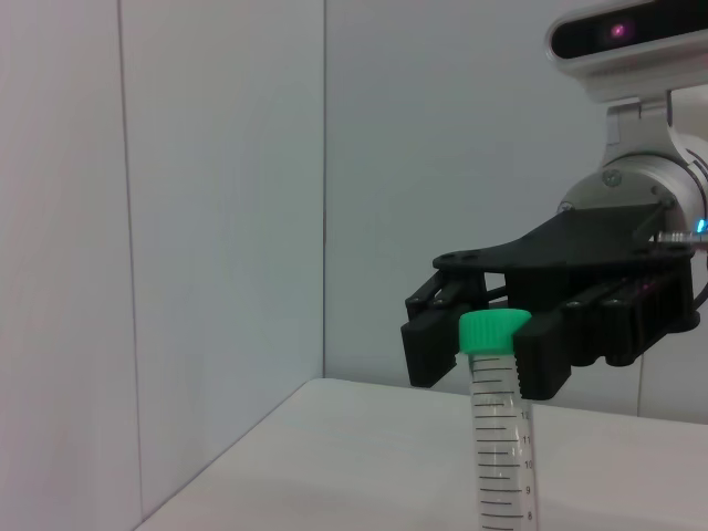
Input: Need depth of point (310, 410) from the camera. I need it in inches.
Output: 30.3 in
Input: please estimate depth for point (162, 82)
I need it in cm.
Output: 51.5 cm
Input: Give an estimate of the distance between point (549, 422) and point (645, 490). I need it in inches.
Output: 6.2 in
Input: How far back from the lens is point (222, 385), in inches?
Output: 25.4 in
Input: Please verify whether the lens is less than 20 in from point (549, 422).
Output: no
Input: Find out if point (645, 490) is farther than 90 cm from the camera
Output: no
